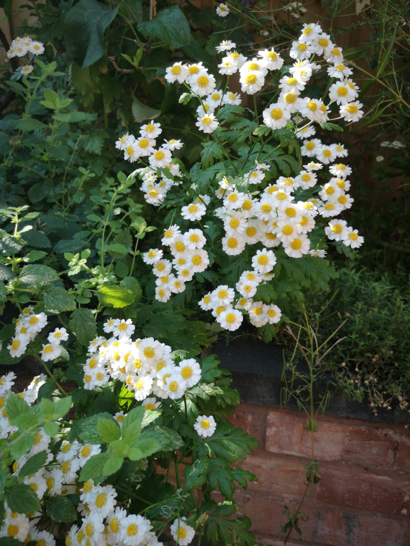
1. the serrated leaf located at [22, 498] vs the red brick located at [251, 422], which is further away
The red brick is the more distant one.
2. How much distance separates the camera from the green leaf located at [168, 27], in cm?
It's about 83.6 centimetres away.
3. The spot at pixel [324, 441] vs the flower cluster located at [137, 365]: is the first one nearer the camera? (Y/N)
N
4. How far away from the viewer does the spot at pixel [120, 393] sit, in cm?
69.9 centimetres.
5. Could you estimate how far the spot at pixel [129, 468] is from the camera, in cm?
Around 63.3 centimetres.
